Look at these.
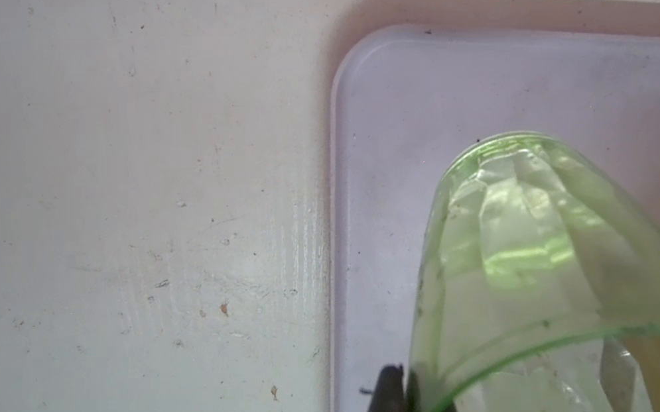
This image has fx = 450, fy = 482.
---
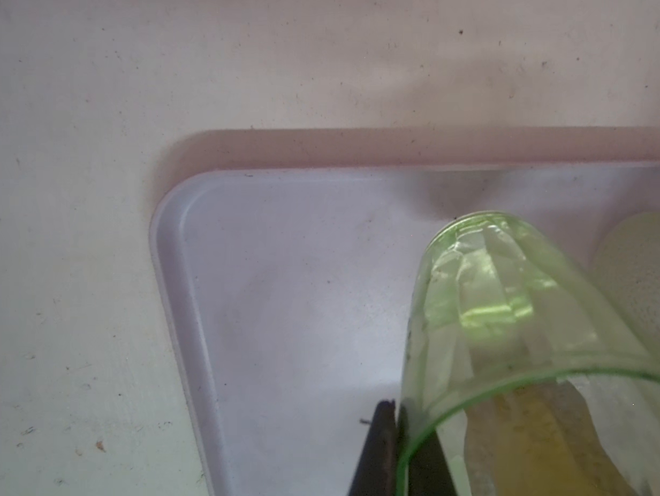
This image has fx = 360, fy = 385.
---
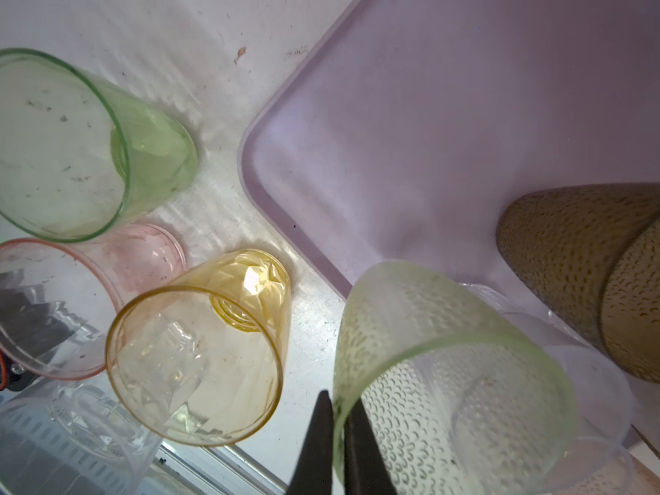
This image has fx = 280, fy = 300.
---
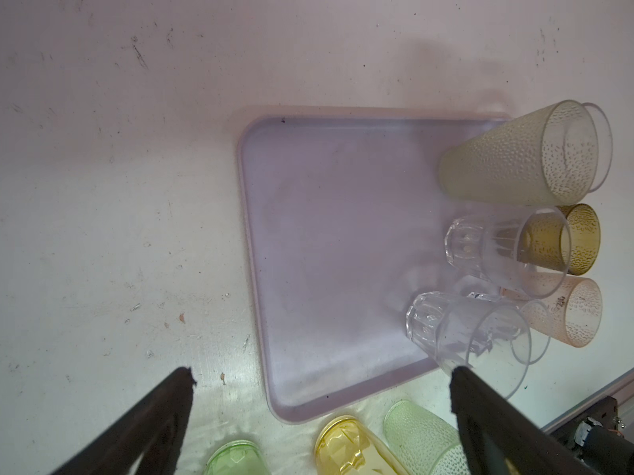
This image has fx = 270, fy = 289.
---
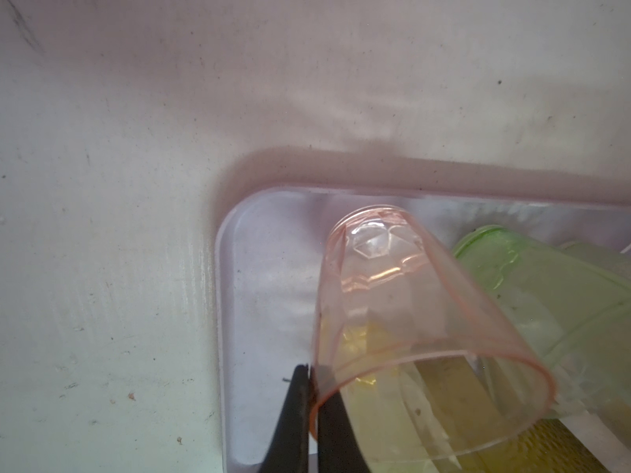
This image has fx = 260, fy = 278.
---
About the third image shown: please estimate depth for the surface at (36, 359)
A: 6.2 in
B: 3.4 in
A
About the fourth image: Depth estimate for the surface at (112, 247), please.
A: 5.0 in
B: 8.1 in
B
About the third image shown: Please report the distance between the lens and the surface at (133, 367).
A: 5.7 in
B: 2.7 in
A
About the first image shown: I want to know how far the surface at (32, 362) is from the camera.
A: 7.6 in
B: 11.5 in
B
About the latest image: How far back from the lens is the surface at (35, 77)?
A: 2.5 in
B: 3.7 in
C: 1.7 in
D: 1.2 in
B
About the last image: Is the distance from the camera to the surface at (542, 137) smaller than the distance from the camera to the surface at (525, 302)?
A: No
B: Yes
A
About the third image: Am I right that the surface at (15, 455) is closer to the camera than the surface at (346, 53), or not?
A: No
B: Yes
A
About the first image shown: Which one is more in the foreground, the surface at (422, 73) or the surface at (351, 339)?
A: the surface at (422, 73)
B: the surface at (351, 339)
A
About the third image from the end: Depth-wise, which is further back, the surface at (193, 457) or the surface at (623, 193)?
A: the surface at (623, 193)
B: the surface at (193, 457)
B
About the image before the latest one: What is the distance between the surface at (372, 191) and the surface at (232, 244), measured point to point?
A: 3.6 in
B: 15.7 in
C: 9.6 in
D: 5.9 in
D
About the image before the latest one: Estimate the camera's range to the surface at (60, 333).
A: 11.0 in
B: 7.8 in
B
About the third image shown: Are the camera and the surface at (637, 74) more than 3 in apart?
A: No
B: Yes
B
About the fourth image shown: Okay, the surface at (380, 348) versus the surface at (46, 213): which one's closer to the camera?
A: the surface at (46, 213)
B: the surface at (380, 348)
A
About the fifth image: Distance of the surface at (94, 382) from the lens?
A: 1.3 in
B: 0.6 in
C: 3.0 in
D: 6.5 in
D
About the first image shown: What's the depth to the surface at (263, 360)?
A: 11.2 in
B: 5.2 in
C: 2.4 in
A
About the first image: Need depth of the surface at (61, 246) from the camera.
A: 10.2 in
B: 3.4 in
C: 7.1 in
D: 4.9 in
A
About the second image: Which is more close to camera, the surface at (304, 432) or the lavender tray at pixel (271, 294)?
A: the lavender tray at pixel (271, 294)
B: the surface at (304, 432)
A
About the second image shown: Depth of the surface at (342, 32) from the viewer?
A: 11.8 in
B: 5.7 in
B
